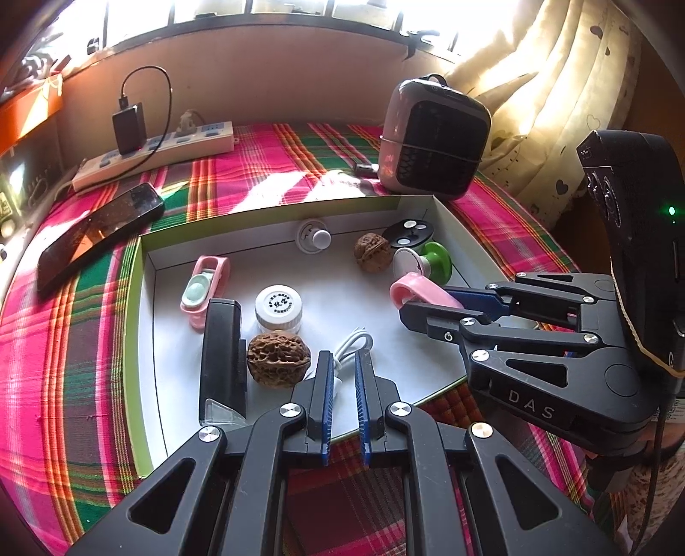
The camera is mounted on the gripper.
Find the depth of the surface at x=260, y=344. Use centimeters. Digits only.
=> 11.9
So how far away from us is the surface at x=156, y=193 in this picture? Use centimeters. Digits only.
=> 20.3
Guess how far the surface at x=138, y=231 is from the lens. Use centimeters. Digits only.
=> 18.4
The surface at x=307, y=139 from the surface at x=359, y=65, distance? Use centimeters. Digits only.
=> 20.5
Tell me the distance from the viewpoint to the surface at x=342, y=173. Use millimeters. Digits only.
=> 288
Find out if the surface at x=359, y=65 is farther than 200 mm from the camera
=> Yes
